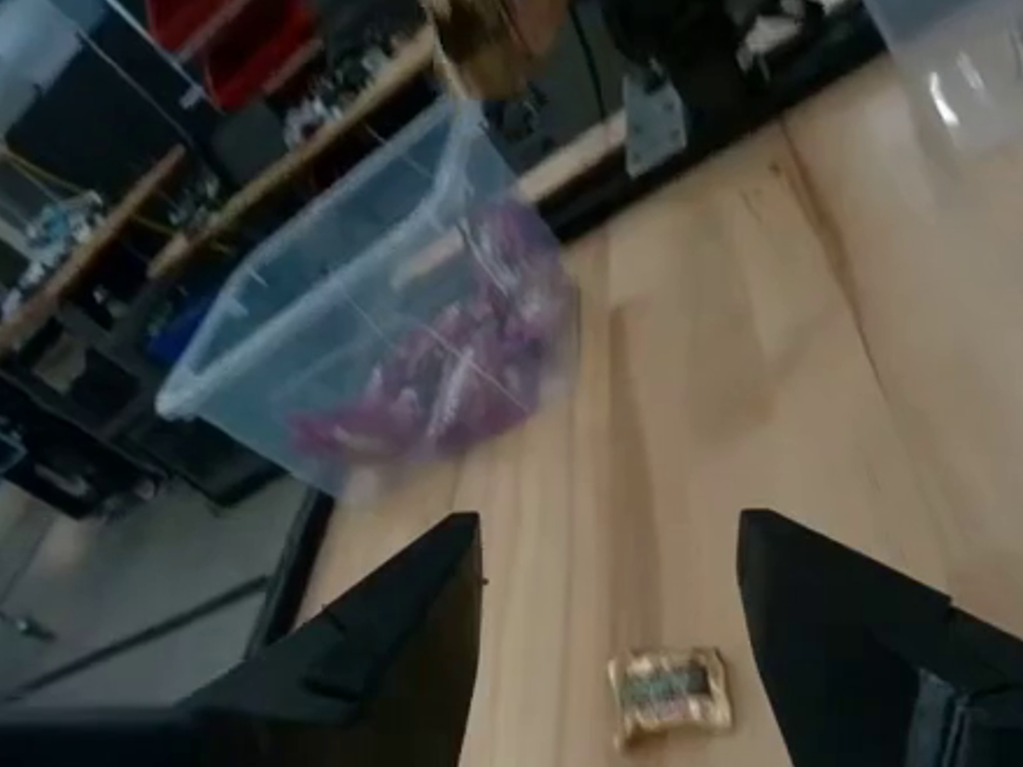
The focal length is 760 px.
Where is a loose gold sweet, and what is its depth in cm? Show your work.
Position in the image: (672, 693)
Endpoints: (617, 702), (724, 682)
Size in pixels = √((724 - 617)² + (702 - 682)²) = 109 px
Real size ≈ 4.3 cm
Depth = focal length × real size / size in pixels = 760 × 4.3 / 109 = 30.0 cm
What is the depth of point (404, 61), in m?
2.38
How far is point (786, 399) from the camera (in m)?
0.35
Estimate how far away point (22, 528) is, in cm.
448.7
